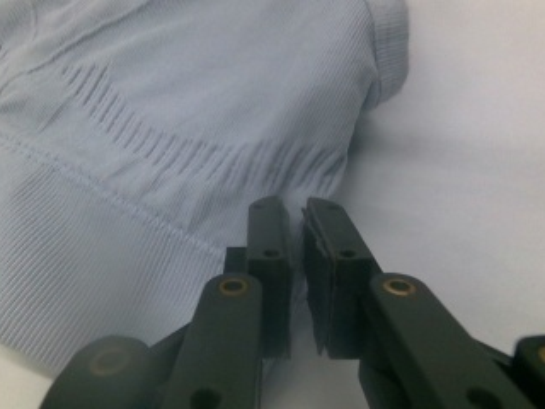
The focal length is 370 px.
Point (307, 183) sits 5.1 in from the camera.
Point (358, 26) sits 5.7 in from the camera.
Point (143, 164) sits 5.5 in from the camera.
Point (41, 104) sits 6.6 in from the camera.
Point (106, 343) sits 2.3 in from the camera.
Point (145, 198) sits 5.1 in from the camera.
